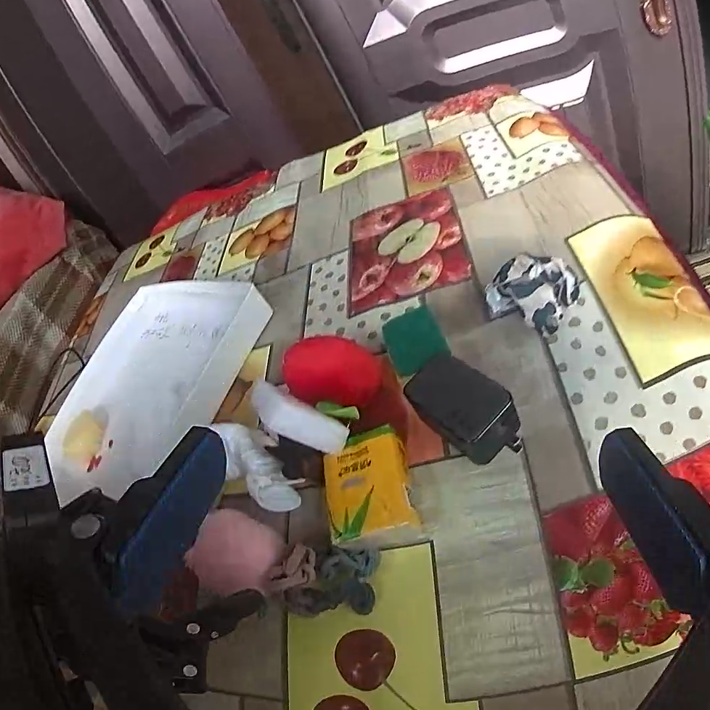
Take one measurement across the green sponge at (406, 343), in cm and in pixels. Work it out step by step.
True size ≈ 4.2 cm
Edges: (388, 354), (438, 326)
Size in the image = √((438 - 388)² + (354 - 326)²) = 57 px
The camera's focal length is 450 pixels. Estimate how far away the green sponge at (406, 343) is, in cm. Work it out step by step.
Depth = focal length × true size / size in the image = 450 × 4.2 / 57 = 33.2 cm
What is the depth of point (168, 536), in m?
0.075
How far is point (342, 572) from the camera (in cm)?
23.3
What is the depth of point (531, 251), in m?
0.384
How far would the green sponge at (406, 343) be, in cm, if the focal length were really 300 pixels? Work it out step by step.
Depth = focal length × true size / size in the image = 300 × 4.2 / 57 = 22.1 cm
